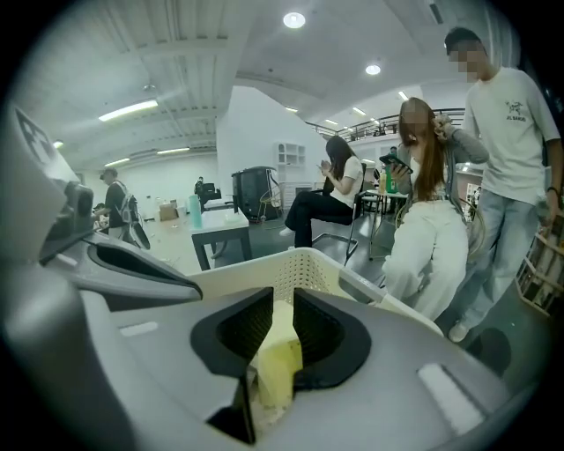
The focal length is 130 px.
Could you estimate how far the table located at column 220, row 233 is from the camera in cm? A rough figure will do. Approximately 86cm.
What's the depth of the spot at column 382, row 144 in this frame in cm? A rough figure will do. Close to 408cm.
